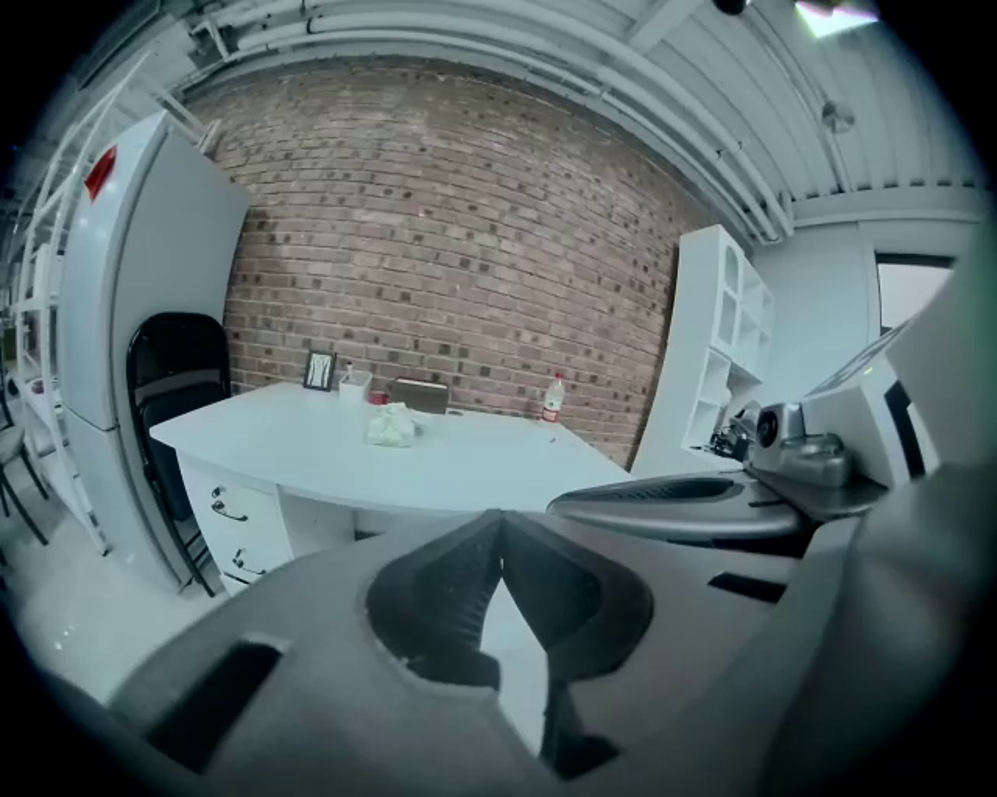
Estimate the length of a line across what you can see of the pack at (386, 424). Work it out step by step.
Real size ≈ 10.6 cm
Endpoints: (368, 424), (415, 424)
Size in pixels = 415 − 368 = 47 px
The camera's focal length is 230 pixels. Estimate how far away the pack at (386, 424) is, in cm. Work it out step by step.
Depth = focal length × real size ÷ size in pixels = 230 × 10.6 ÷ 47 = 51.9 cm
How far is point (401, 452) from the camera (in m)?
0.506
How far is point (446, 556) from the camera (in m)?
0.064
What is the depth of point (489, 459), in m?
0.567
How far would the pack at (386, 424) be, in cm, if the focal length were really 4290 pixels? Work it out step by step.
Depth = focal length × real size ÷ size in pixels = 4290 × 10.6 ÷ 47 = 967.5 cm
